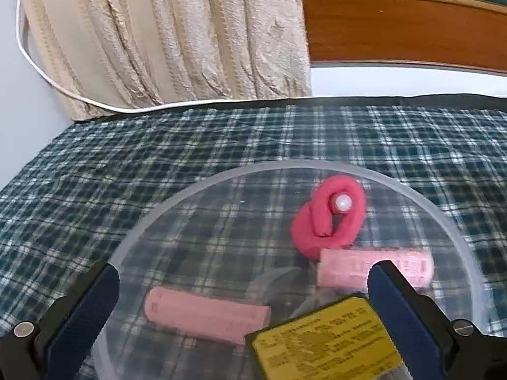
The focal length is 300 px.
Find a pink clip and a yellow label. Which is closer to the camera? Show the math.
Pink clip: pixel (340, 194), depth ~ 19.9 cm
Yellow label: pixel (332, 365), depth ~ 10.6 cm
Comparison: 10.6 < 19.9
Closer: yellow label
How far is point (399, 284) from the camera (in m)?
0.088
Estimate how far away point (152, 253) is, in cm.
21.5
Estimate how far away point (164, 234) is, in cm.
22.5
